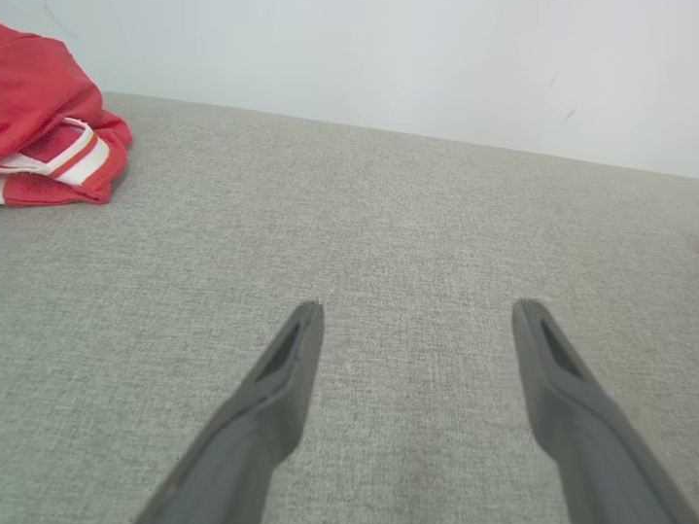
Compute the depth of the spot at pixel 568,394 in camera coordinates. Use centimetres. 7 centimetres
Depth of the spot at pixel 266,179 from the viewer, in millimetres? 308 millimetres
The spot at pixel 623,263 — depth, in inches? 10 inches
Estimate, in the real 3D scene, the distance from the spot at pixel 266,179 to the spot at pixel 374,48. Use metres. 0.33 metres
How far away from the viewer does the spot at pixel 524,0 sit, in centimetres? 52 centimetres
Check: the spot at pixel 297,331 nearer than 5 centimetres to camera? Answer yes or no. No
